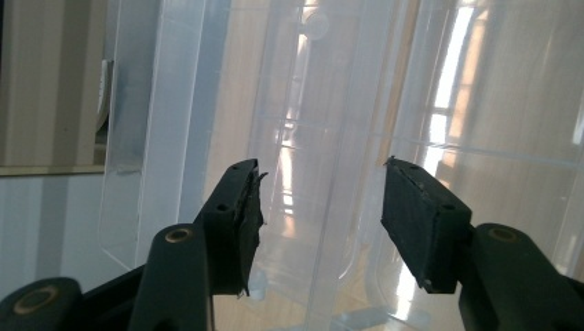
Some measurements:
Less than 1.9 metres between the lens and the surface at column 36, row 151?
Yes.
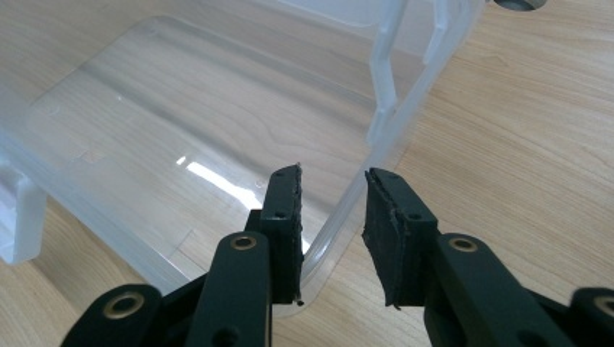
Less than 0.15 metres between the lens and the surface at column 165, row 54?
No.
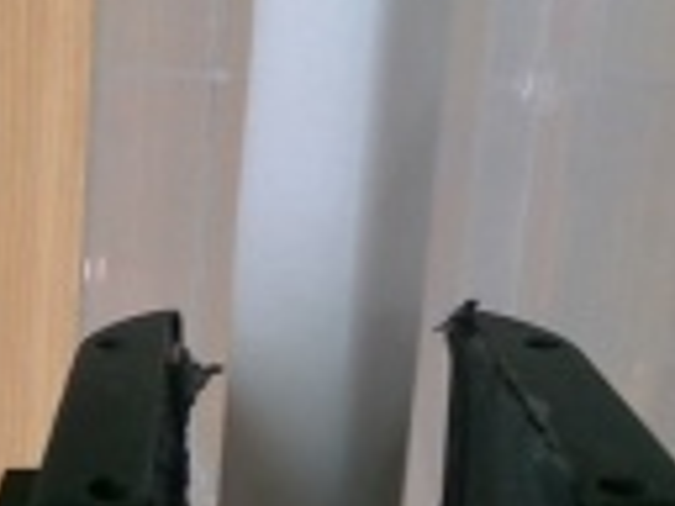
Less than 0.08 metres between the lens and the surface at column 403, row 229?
No.
